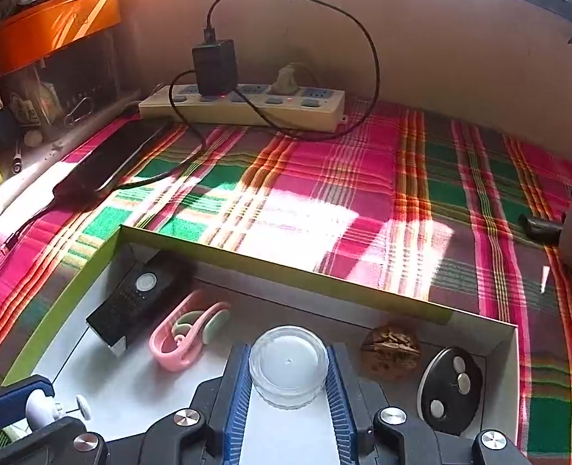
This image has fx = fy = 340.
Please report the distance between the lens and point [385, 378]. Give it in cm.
15.5cm
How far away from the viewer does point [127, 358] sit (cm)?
16.7cm
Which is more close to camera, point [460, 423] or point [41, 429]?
point [41, 429]
